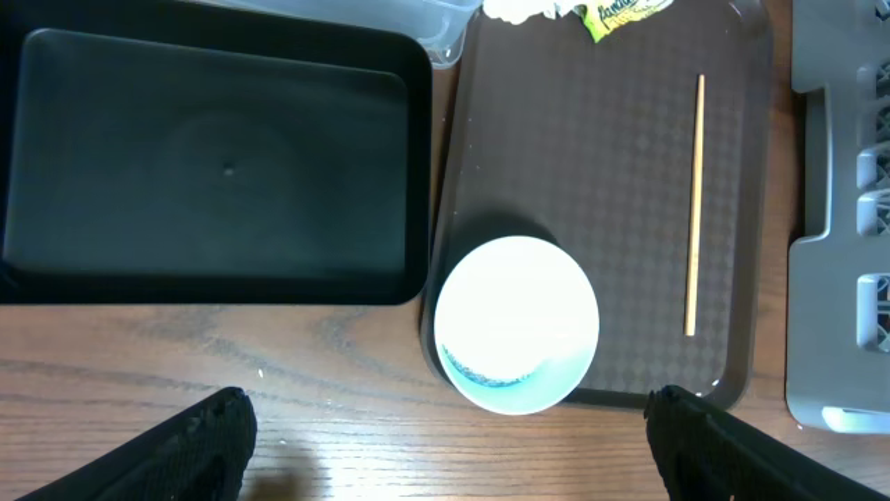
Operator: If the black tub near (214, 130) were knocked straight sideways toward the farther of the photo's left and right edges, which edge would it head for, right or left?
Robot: Right
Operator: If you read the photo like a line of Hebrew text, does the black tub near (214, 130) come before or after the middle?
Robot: After
